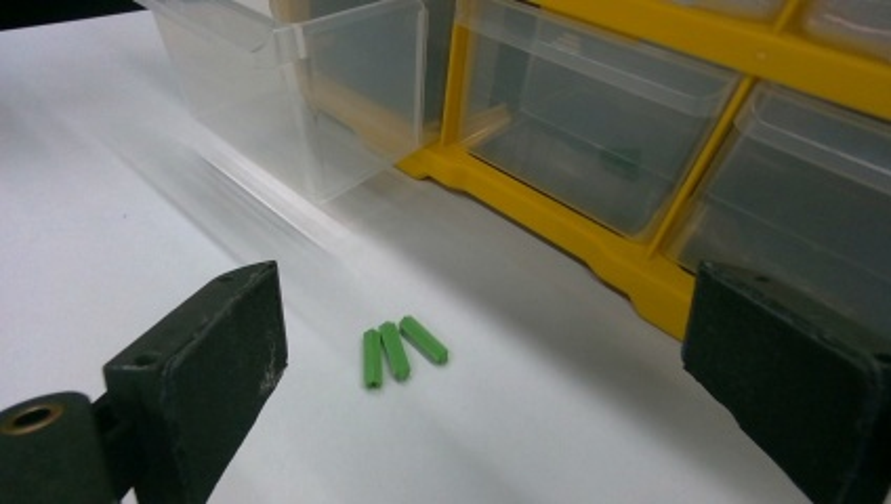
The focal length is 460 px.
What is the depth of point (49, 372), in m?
0.16
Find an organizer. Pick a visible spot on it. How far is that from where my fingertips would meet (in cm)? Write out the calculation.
Where the fingertips would meet: at (480, 278), depth ≈ 11.2 cm
Organizer: at (591, 106), depth ≈ 19.1 cm
Ahead = object depth − fingertip depth = 19.1 − 11.2 = 7.9 cm
Right of the fingertips ≈ 5.3 cm
Down from the fingertips ≈ -6.8 cm
Straight-line distance = √(ahead² + right² + down²) = √(7.9² + 5.3² + (-6.8)²) = 11.7 cm
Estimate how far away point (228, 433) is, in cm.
7.3
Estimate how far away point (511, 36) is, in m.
0.18
